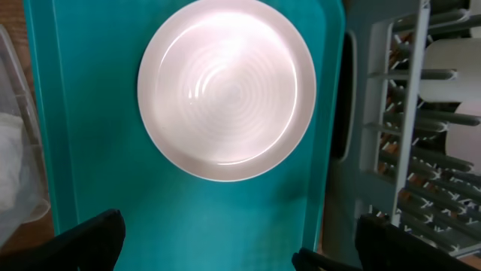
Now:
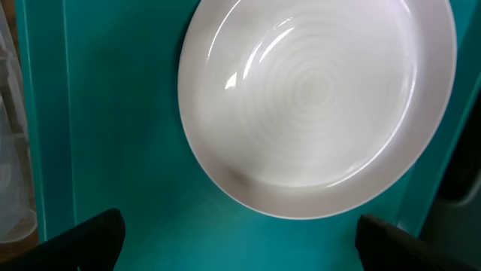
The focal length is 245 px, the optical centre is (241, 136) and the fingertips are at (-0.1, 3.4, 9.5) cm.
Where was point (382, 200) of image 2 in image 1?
[298, 165]
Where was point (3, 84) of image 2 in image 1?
[23, 111]
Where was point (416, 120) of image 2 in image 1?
[303, 105]
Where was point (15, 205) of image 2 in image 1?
[33, 195]
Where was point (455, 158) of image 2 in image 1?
[336, 128]
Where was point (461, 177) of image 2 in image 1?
[340, 141]
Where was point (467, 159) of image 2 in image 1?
[341, 128]
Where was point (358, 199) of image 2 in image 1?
[278, 159]
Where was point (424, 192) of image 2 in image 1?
[321, 155]
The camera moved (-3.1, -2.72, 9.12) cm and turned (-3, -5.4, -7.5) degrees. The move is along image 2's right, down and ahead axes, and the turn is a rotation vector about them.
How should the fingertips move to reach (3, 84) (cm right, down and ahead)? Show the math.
In image 1: (23, 111)
Lens distortion: small
With the camera's turn undone = (23, 111) rotated by (3, 5.4, 7.5) degrees = (65, 75)
Parallax in x = 65 - 3 = 62 px
Pixels from centre = 65 - 241 = -176 px
Depth = (focal length · move right - pixels from centre · move ahead) / parallax = (245 · (-3.1) - (-176) · 9.12) / 62 = (-759.5 - (-1605.12)) / 62 = 845.62 / 62 = 13.6 cm
Right of the camera ≈ -13.4 cm
Down from the camera ≈ -2.9 cm
Offset = (right, down, depth) - fingertips = (-13.4, -2.9, 13.6) - (-0.1, 3.4, 9.5) = (-13.3, -6.3, 4.1) cm
Between the fingers? no
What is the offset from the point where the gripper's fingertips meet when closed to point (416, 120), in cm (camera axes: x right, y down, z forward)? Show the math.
In image 1: (303, 105)
Lens distortion: small
With the camera's turn undone = (303, 105) rotated by (3, 5.4, 7.5) degrees = (333, 101)
Parallax in x = 333 - 416 = -83 px
Pixels from centre = 333 - 241 = 92 px
Depth = (focal length · move right - pixels from centre · move ahead) / parallax = (245 · (-3.1) - 92 · 9.12) / (-83) = (-759.5 - 839.04) / (-83) = -1598.54 / (-83) = 19.3 cm
Right of the camera ≈ 14.0 cm
Down from the camera ≈ -1.3 cm
Offset = (right, down, depth) - fingertips = (14.0, -1.3, 19.3) - (-0.1, 3.4, 9.5) = (14.1, -4.7, 9.8) cm
Between the fingers? no
